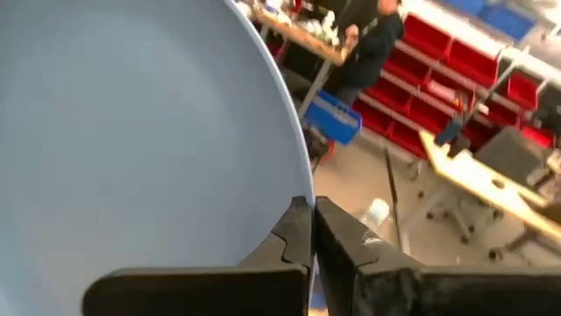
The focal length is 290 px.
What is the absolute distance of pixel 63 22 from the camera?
124 mm

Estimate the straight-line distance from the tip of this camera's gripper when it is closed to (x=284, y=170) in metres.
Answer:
0.018

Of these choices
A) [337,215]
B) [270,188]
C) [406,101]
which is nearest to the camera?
[337,215]

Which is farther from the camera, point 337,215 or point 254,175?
point 254,175

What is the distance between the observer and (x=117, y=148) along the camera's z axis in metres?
0.135

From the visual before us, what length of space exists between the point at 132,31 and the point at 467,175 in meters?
2.369

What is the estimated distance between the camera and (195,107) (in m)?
0.124

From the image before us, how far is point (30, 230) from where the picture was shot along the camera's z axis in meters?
0.147

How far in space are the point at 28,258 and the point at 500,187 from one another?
271.1 cm

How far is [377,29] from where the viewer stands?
258.4 cm

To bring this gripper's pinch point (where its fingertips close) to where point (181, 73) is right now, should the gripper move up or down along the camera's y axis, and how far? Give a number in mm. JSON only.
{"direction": "up", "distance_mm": 55}

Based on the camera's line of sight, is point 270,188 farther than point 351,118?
No

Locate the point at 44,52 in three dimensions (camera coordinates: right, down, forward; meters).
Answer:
(-0.110, -0.049, 0.129)

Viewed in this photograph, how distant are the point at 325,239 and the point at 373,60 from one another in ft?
9.420

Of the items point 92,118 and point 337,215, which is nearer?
point 337,215

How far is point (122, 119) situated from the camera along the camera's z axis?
13.1 centimetres

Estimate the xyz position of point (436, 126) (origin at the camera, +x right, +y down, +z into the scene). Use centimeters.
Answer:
(180.2, -37.3, 326.5)

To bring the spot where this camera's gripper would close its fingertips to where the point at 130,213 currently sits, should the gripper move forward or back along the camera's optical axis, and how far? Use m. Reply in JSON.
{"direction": "forward", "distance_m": 0.032}

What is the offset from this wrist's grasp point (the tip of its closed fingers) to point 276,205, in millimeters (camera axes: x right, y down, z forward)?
(-13, 1, 11)

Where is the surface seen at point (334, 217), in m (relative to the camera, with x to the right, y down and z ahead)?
(0.016, 0.018, 0.086)

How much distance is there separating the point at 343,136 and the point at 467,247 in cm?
171.9

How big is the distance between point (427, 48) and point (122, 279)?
3622 mm

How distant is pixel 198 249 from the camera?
0.138 metres

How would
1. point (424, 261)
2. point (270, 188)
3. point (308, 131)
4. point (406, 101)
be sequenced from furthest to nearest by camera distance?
point (406, 101), point (424, 261), point (308, 131), point (270, 188)

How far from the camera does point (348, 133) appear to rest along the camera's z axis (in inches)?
100.77

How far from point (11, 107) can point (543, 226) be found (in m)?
2.647

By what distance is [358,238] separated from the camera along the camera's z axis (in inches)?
2.80
